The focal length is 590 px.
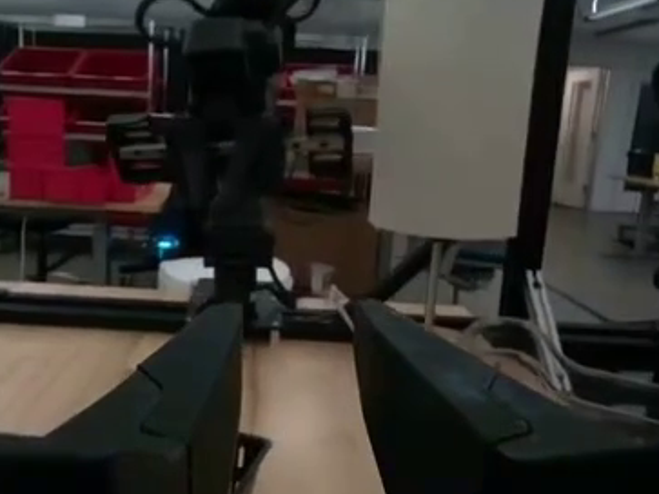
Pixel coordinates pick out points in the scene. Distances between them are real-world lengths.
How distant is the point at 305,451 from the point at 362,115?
6.099 feet

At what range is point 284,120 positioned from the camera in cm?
42.9

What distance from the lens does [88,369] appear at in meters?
0.595

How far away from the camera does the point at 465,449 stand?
0.068 m

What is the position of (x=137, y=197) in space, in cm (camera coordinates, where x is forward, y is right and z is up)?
(212.1, -72.0, 18.6)

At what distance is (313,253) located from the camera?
2.362m

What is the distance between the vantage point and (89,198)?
6.506 ft

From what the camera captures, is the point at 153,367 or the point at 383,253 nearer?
the point at 153,367

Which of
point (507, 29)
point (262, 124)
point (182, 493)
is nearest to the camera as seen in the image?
point (182, 493)

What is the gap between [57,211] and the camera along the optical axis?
6.248 ft

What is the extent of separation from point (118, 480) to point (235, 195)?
1.238ft

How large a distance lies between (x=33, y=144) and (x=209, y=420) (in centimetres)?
212.9

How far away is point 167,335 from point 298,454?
28.7 cm

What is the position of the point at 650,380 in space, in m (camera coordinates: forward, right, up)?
(0.781, 0.392, -0.164)

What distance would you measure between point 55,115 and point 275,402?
1.715 metres

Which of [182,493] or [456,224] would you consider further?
[456,224]

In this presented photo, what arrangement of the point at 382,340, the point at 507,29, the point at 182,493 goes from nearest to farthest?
the point at 182,493, the point at 382,340, the point at 507,29

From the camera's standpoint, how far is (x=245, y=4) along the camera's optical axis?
0.443 meters

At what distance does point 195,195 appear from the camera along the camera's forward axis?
1.411 ft

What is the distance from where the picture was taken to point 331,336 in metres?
0.752

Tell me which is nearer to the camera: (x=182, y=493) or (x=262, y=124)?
(x=182, y=493)

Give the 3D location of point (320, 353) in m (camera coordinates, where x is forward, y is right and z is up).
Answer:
(0.711, -0.013, -0.127)

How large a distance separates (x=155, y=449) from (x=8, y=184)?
2360 mm
